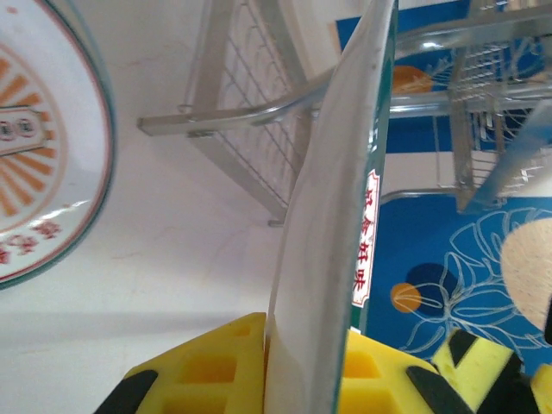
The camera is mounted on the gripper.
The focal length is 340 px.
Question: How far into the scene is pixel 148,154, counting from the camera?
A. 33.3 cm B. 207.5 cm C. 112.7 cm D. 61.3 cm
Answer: A

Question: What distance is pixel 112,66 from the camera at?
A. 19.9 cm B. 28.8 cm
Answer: B

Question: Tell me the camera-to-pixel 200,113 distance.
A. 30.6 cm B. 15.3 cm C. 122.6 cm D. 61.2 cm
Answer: A

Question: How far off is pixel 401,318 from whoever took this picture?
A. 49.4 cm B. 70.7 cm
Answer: B

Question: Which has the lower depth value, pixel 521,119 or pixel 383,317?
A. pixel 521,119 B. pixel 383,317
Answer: A

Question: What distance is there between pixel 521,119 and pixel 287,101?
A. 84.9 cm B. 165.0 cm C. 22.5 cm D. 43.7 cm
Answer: C

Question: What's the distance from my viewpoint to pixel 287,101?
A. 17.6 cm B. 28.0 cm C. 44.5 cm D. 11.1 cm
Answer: B

